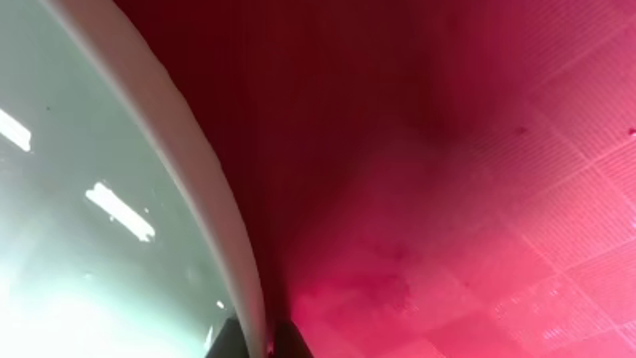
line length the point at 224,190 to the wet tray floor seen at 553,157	1.9 inches.
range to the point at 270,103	3.0 inches.
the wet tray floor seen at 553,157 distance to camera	2.8 inches.
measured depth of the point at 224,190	3.3 inches.
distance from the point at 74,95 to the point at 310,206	1.6 inches.
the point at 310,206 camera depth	3.3 inches.
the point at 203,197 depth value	3.2 inches.
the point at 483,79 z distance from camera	2.6 inches.
